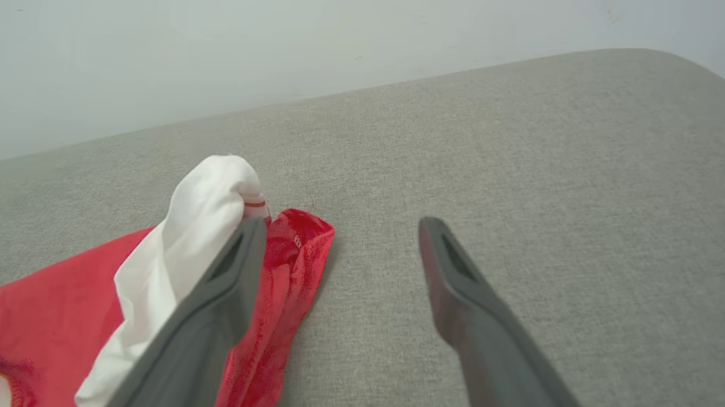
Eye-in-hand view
Is the surface at (156, 259) or the garment near (30, 321) the nearer one?
(1) the surface at (156, 259) (2) the garment near (30, 321)
1
The surface at (486, 315) or the surface at (355, 355): which one is nearer the camera?
(1) the surface at (486, 315) (2) the surface at (355, 355)
1
Estimate the distance from the camera to the surface at (516, 208).
(1) 269 millimetres (2) 164 millimetres
1
need distance the garment near (30, 321) to the surface at (355, 355)
(1) 200 millimetres (2) 119 millimetres
1
